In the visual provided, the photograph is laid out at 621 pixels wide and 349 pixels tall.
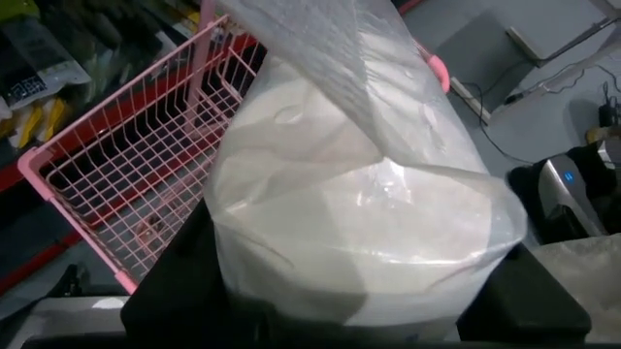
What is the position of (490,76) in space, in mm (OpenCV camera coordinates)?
(1092, -582, 1873)

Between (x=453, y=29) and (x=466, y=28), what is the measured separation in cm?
10.0

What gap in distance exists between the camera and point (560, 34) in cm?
217.3

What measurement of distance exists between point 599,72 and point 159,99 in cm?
268.1

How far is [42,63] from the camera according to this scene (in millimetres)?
642

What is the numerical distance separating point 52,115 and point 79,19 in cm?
24.4

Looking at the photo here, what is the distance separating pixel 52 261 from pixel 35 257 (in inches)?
2.16

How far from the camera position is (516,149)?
172.7cm

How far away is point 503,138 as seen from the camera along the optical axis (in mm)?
1720

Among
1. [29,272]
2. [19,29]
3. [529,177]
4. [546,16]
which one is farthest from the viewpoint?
[546,16]

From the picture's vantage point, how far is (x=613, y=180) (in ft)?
4.554

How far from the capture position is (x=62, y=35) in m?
0.703

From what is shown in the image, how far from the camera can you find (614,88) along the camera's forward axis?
2057 millimetres

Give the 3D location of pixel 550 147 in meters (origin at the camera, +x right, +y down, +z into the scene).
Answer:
(1.393, -0.152, 1.797)

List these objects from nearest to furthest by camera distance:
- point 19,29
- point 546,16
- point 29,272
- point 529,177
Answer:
point 19,29 → point 29,272 → point 529,177 → point 546,16

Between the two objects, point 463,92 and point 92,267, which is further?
point 463,92

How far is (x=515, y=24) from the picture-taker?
2.066 metres

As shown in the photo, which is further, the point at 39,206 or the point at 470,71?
the point at 470,71

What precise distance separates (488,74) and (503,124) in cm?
34.2

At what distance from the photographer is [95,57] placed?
0.715m

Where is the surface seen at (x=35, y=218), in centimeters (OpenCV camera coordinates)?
(-84.9, 13.9, 101.2)

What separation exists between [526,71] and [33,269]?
2.602m

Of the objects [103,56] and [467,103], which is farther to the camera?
[467,103]
